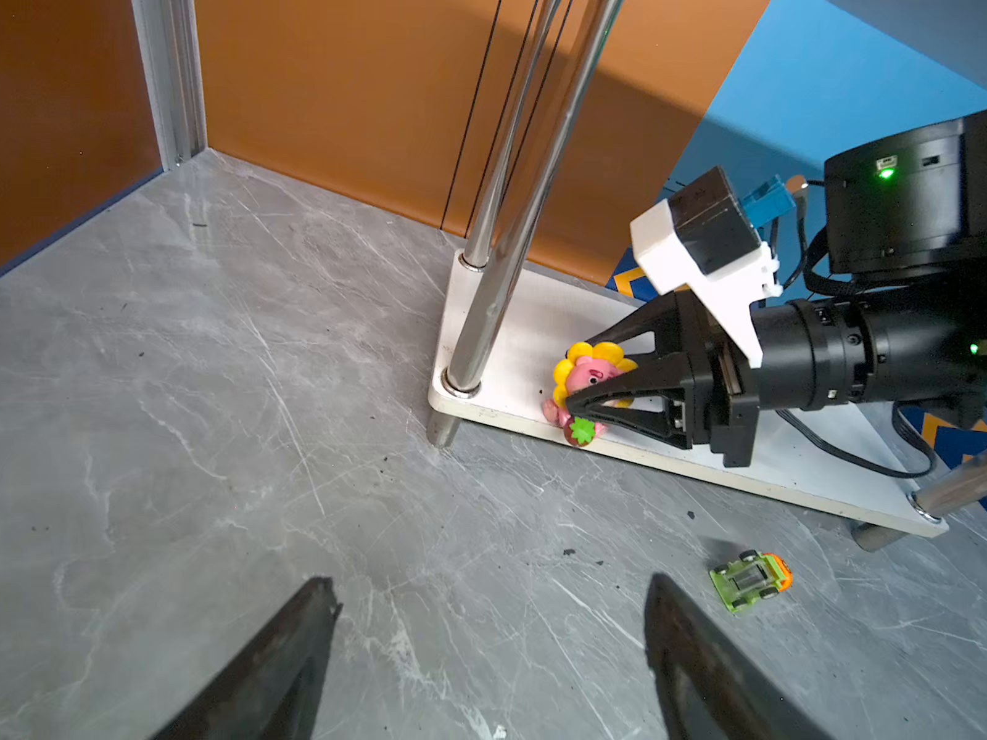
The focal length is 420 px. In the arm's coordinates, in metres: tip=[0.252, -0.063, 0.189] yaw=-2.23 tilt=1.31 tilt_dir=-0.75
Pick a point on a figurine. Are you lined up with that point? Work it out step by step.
Figurine: pixel (588, 365)
Where the gripper would land if lowered vertically: (362, 738)
Error right in the picture ≈ 0.094 m
Error up in the picture ≈ 0.166 m
Picture right, in the arm's axes = (cos(yaw), sin(yaw)) = (cos(-2.23), sin(-2.23)) = (-0.612, -0.790)
Picture up, in the arm's axes = (-sin(yaw), cos(yaw)) = (0.790, -0.612)
Move = error right × picture right + error up × picture up = 0.094 × (-0.612, -0.790) + 0.166 × (0.790, -0.612) = (0.074, -0.176) m
Target = tip + move = (0.252, -0.063) + (0.074, -0.176) = (0.326, -0.239) m
Distance to move = √(0.074² + (-0.176)²) = 0.191 m
Lined up (within 0.02 m)? 0.191 ≥ 0.02, so no
